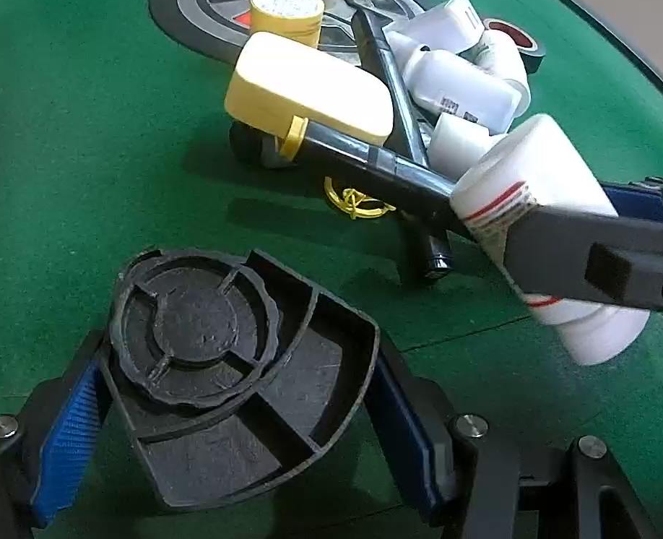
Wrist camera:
The surface at (207, 241) is at a depth of 15.9 cm.
Along the camera's viewing axis, the surface at (557, 417) is 14.9 cm out.
The photo places the surface at (280, 446) at a depth of 9.6 cm.
The camera sees the surface at (255, 261) at a depth of 11.8 cm.
The camera sees the surface at (145, 292) at a depth of 10.4 cm.
The surface at (41, 115) lies at roughly 17.7 cm from the camera.
Along the camera's viewing axis, the surface at (432, 418) is 8.5 cm out.
